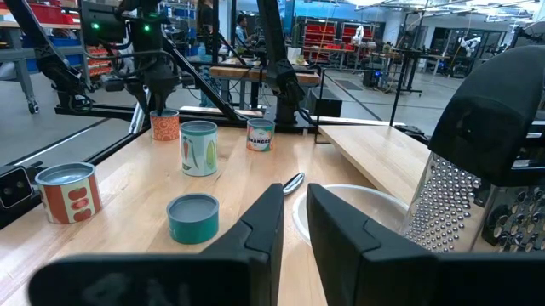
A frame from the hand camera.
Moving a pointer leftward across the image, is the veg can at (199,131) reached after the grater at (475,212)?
yes

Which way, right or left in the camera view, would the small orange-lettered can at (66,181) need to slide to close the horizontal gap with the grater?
right

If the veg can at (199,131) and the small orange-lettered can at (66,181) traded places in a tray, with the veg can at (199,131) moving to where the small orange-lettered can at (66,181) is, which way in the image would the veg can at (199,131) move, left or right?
left

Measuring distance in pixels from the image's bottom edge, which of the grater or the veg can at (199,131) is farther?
the veg can

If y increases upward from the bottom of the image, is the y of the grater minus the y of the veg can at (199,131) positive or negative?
negative

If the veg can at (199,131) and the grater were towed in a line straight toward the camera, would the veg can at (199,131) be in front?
no

